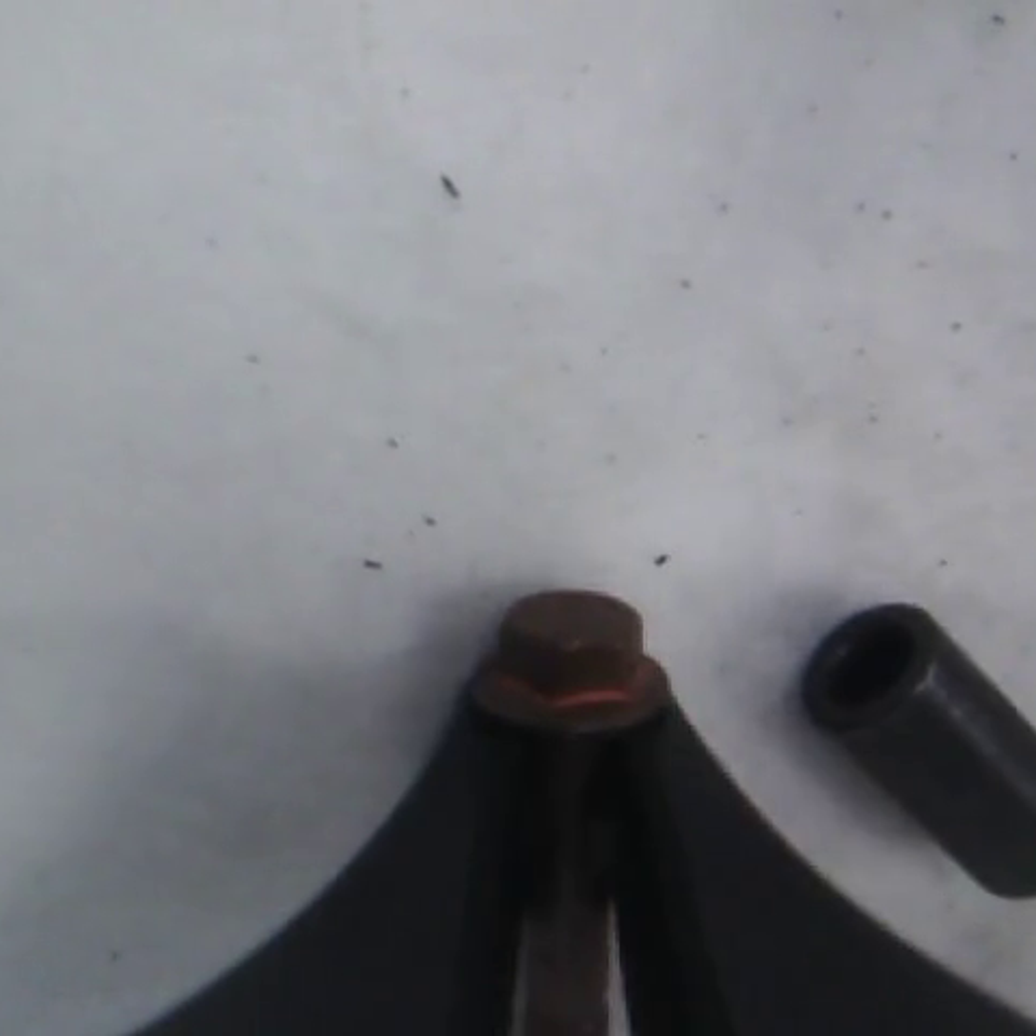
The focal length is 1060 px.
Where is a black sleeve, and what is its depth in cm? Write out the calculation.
Location: (950, 750)
Endpoints: (900, 806), (1007, 699)
Size in pixels = √((1007 - 900)² + (806 - 699)²) = 151 px
Actual size ≈ 1.7 cm
Depth = focal length × actual size / size in pixels = 1060 × 1.7 / 151 = 11.9 cm
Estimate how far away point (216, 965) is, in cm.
11.0
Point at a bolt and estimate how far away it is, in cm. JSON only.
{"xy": [568, 646], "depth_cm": 9.6}
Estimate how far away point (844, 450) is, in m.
0.112
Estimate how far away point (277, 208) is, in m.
0.095
